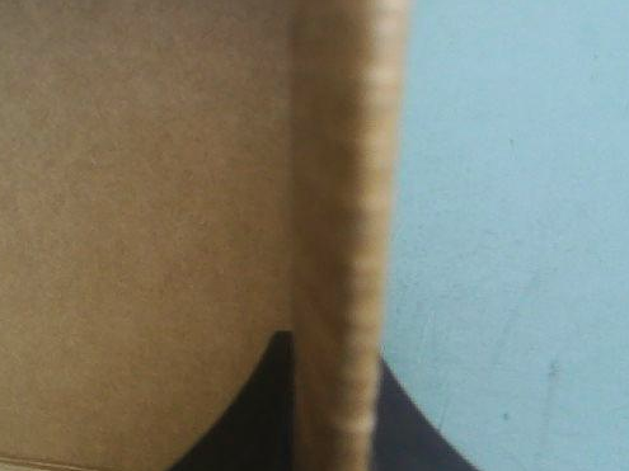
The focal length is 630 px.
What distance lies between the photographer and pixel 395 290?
1.231 feet

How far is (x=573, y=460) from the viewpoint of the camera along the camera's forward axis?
0.341 m

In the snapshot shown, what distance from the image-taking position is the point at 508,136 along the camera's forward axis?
1.335 feet

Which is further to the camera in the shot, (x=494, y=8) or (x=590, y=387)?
(x=494, y=8)

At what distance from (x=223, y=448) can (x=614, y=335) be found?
0.336 metres

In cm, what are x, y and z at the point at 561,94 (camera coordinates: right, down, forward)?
(16.3, -9.4, 41.6)

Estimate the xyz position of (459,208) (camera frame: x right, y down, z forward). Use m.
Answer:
(0.090, -0.017, 0.391)

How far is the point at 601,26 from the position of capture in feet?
1.418

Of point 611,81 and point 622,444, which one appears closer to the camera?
point 622,444

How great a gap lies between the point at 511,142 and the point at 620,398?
0.537 feet

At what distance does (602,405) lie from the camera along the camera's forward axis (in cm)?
34.9

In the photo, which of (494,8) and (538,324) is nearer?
(538,324)

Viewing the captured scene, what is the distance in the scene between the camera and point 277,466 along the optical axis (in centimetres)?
7.6

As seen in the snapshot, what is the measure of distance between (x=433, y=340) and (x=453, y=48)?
203mm

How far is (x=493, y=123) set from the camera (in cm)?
41.0

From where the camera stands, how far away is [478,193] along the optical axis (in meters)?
0.394

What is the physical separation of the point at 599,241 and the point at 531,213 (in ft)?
0.136

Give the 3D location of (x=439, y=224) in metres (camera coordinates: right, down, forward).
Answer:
(0.077, -0.007, 0.388)

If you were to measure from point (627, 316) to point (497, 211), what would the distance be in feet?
0.306

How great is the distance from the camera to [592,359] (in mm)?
358

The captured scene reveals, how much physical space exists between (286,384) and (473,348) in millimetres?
284
